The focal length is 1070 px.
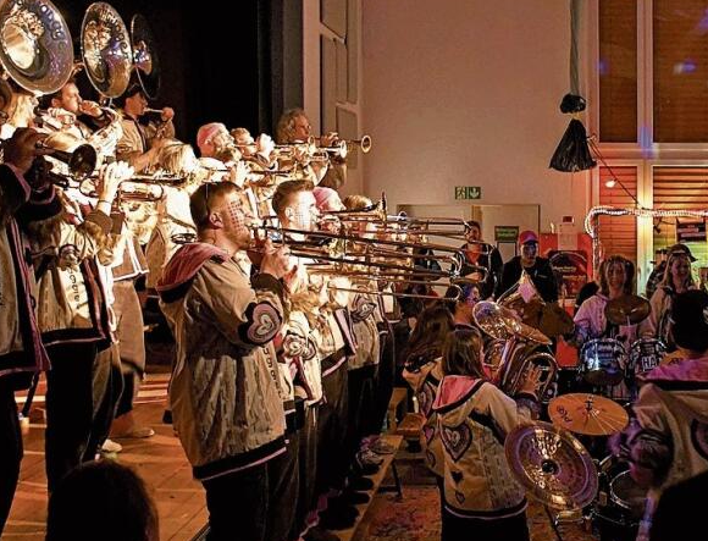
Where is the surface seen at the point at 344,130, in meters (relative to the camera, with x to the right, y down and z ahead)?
(-0.10, -1.58, 12.14)

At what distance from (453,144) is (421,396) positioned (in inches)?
376

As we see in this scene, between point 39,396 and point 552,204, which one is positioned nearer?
point 39,396

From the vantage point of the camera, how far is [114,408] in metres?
4.66

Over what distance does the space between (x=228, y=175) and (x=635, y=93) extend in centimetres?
1043

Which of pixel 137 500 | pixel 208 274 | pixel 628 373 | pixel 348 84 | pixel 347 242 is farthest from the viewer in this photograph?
pixel 348 84

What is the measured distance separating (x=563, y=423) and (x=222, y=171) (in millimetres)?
1978

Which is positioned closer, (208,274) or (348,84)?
(208,274)

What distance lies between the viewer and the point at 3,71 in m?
4.34

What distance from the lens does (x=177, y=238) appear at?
4139mm

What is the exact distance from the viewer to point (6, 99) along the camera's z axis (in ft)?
9.47

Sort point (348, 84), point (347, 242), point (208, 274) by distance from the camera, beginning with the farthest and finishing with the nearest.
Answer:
point (348, 84) > point (347, 242) > point (208, 274)

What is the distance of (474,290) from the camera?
564cm

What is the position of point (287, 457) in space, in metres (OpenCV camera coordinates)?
(-0.26, 0.72, 4.10)

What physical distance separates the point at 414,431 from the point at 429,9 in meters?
7.55

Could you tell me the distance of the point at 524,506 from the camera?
4.38 m

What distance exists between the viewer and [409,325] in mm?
9453

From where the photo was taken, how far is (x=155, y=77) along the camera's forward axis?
6.21m

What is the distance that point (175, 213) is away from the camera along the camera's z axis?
5120 millimetres

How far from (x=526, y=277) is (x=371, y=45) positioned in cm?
718

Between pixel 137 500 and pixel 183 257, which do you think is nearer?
pixel 137 500

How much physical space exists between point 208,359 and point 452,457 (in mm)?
1331

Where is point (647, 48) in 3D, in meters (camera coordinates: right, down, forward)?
(3.92, -2.96, 14.44)
